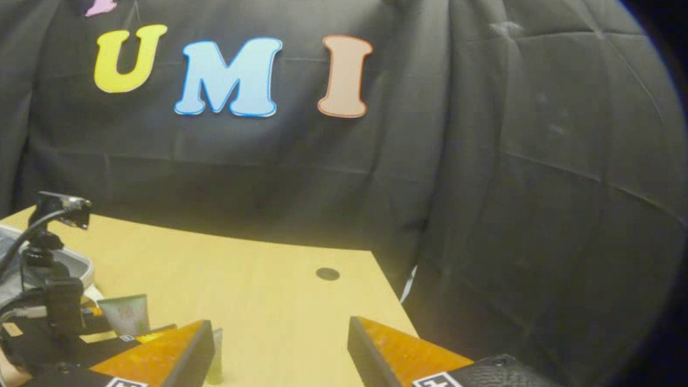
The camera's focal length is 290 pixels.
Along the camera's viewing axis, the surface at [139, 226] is 0.650 metres out.
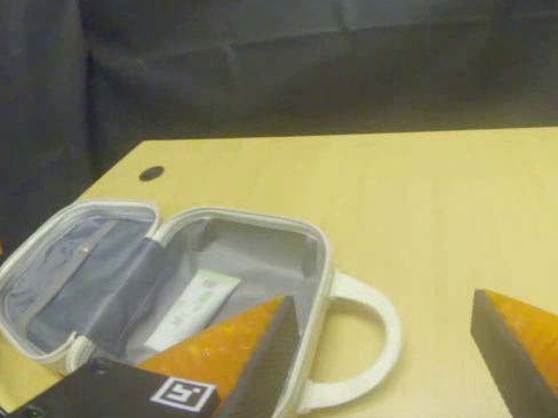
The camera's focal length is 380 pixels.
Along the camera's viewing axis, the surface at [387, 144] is 0.630 metres out.
